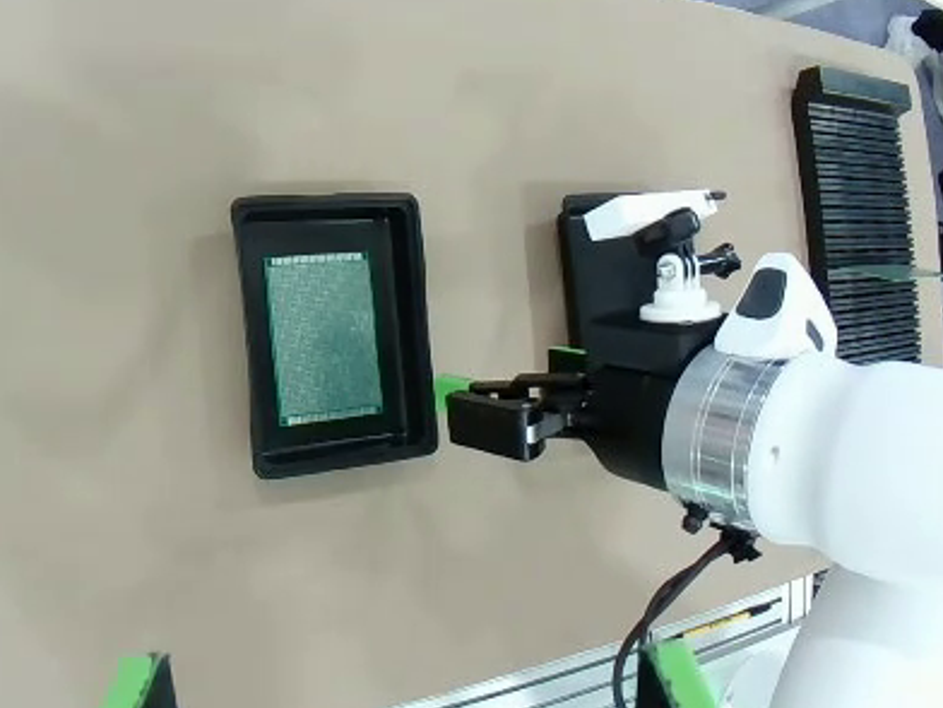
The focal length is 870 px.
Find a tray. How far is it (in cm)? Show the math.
Position in the image: (407, 326)
Endpoints: (324, 195), (346, 468)
Apparent size = √((346 − 324)² + (468 − 195)²) = 274 px
Real size ≈ 19.1 cm
Depth = focal length × real size / apparent size = 870 × 19.1 / 274 = 60.6 cm
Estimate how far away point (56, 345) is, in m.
0.544
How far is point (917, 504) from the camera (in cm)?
28.6
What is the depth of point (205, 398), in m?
0.589
